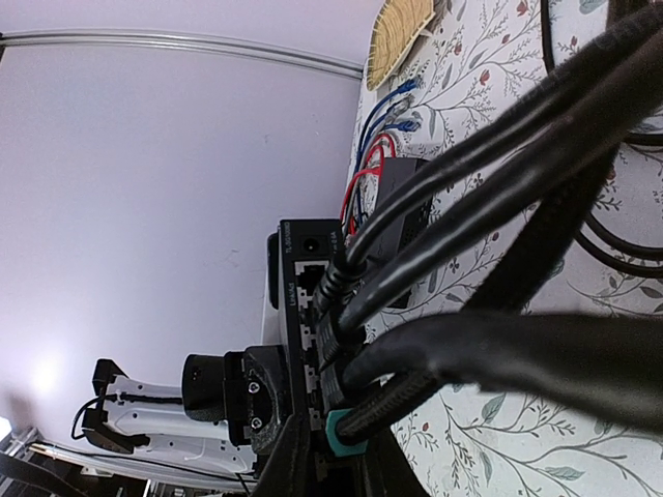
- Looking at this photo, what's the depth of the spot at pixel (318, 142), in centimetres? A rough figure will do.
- Along the camera's viewing axis, the spot at pixel (318, 142) is 75 centimetres out.
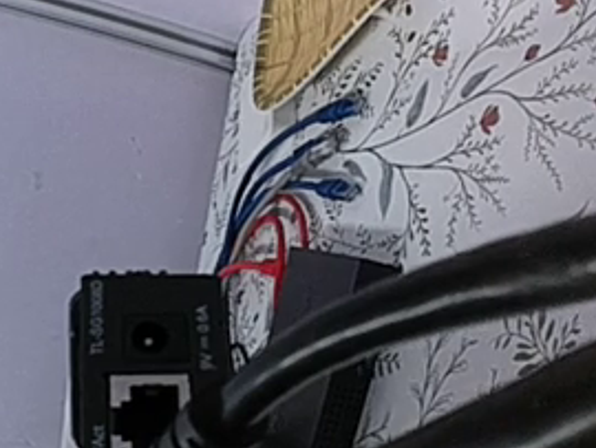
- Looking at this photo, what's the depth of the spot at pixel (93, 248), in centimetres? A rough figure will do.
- Along the camera's viewing axis, the spot at pixel (93, 248) is 78 centimetres out.
